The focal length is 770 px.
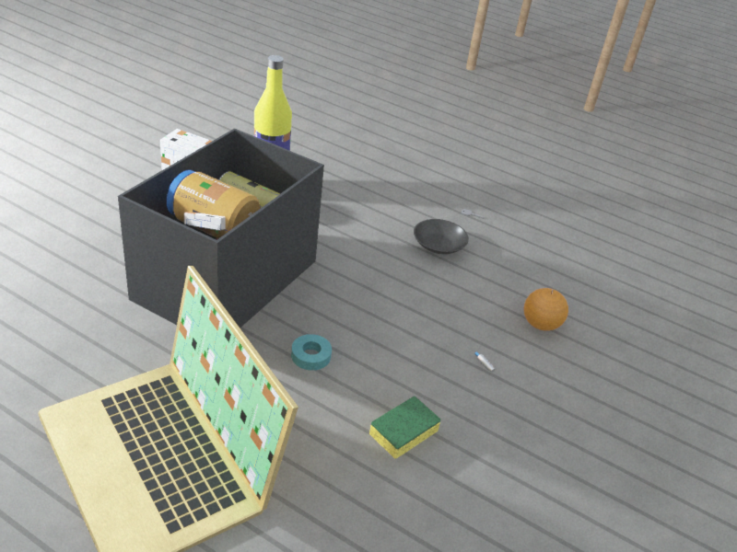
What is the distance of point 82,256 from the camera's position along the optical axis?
1443mm

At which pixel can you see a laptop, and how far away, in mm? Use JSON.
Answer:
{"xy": [177, 438], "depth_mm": 1126}

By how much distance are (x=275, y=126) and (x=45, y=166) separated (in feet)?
1.717

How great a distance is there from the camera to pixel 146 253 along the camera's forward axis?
1.266m

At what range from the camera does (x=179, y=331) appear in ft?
3.926

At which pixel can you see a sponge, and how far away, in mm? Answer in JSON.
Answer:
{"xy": [404, 427], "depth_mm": 1171}

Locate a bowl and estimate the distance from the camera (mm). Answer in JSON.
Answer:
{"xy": [440, 235], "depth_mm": 1621}

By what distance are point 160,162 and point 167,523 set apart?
94.2cm

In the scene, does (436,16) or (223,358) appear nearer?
(223,358)

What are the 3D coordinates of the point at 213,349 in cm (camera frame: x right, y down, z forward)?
(-22.4, 10.6, 110.9)

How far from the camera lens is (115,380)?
47.88 inches

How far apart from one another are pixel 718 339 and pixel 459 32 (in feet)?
4.864

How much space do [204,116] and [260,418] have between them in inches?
43.36

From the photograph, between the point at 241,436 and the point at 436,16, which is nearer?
the point at 241,436

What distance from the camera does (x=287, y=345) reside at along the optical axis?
1321 mm

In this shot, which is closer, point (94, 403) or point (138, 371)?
point (94, 403)

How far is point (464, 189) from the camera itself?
1787mm

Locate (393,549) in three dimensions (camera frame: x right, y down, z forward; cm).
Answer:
(3.4, 37.0, 104.0)

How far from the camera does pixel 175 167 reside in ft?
4.339

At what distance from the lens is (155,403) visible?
1.173m
